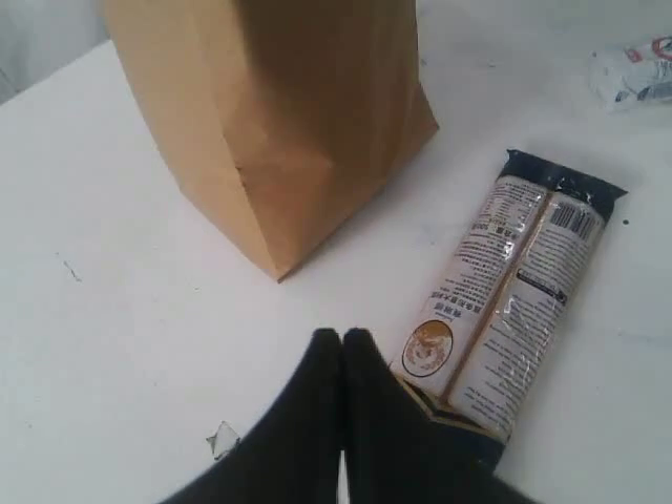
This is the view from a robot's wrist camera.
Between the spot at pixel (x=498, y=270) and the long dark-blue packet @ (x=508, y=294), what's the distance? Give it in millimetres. about 20 millimeters
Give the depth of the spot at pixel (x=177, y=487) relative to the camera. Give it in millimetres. about 359 millimeters
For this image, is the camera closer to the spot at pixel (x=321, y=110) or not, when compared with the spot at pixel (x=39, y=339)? yes
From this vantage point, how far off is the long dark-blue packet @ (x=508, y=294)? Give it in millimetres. about 377 millimeters
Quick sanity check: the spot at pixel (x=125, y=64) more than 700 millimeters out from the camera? no
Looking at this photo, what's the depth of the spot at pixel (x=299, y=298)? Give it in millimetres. about 425 millimeters
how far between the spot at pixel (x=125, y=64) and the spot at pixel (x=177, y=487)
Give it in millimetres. about 286 millimeters
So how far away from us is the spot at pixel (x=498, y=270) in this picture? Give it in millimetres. about 386 millimeters
